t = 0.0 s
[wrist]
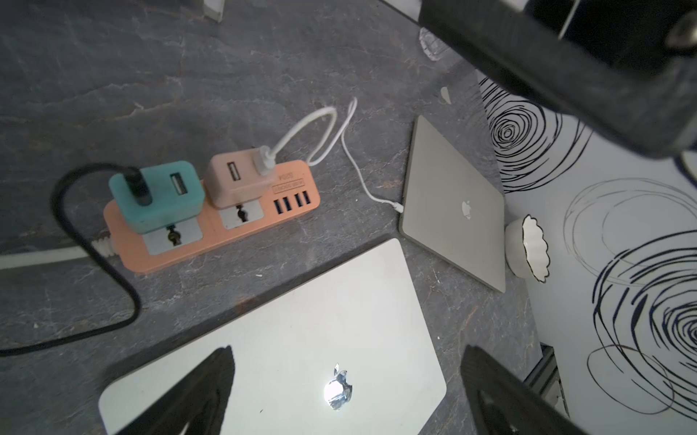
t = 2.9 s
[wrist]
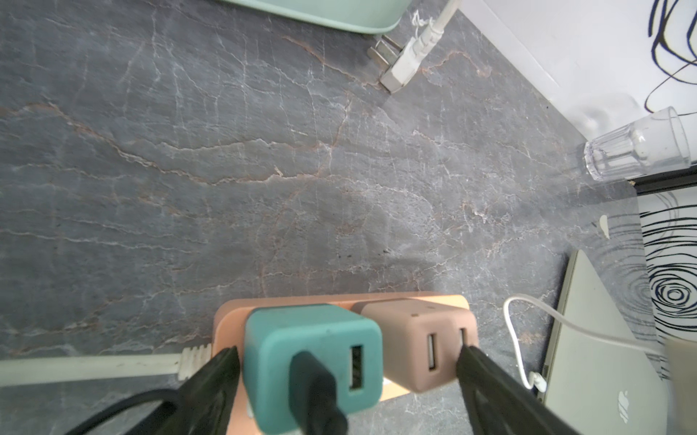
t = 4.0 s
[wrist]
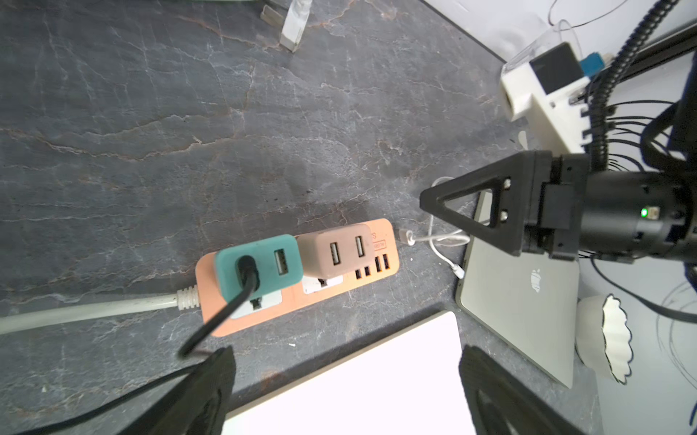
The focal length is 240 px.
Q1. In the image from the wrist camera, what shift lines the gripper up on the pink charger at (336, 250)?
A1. left by 6 mm, up by 6 mm

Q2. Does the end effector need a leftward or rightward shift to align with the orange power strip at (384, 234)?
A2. right

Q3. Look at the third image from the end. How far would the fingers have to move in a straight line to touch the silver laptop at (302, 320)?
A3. 151 mm

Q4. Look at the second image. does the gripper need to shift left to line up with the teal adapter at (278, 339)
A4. yes

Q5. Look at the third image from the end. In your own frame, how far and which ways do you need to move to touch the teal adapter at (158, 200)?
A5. left by 103 mm, up by 36 mm, forward by 62 mm

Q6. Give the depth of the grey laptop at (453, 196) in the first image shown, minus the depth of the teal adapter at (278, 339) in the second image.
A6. 367 mm

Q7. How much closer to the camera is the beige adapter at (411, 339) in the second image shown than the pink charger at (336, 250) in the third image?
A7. 57 mm

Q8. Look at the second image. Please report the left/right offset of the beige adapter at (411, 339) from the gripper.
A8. right by 24 mm

